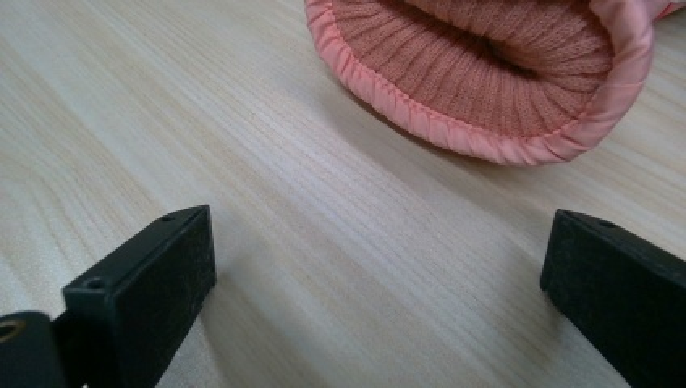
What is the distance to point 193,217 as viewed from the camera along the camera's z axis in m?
0.075

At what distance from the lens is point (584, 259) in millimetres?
73

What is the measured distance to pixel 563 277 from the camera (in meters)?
0.079

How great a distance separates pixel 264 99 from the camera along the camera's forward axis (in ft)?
0.420

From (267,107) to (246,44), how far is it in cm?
3.5

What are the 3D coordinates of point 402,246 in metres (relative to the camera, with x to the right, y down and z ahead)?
(0.018, 0.015, 0.103)

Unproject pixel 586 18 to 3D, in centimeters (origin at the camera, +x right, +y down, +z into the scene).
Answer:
(5.4, -3.9, 7.6)

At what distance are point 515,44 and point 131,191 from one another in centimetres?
12.0

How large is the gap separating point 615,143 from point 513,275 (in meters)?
0.064

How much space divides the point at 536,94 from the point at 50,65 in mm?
174

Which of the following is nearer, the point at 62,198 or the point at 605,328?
the point at 605,328

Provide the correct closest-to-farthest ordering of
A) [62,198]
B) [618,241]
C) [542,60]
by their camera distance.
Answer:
[618,241]
[542,60]
[62,198]

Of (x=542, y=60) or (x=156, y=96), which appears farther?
(x=156, y=96)

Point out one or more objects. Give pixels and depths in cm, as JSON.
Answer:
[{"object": "pink cuff", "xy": [486, 89], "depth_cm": 9.9}]

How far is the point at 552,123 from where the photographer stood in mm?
92

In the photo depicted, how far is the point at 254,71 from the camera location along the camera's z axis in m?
0.134

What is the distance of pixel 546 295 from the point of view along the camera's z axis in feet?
0.317

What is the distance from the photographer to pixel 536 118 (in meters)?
0.094
